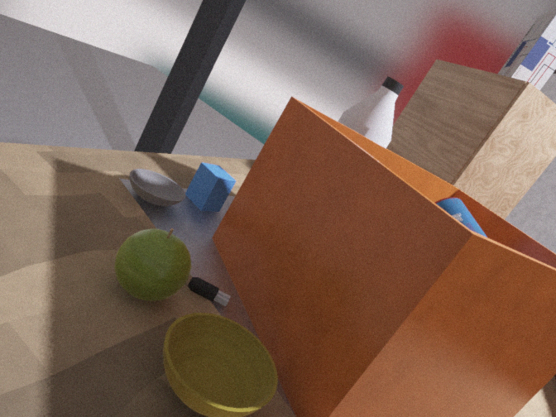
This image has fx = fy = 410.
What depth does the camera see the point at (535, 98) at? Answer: 0.735 metres
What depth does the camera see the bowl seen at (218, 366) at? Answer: 0.360 metres
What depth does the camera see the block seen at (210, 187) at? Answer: 0.616 metres
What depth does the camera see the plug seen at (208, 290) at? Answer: 0.436 metres
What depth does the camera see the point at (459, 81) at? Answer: 0.880 metres
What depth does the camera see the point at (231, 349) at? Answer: 0.369 metres
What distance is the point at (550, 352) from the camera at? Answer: 0.483 metres
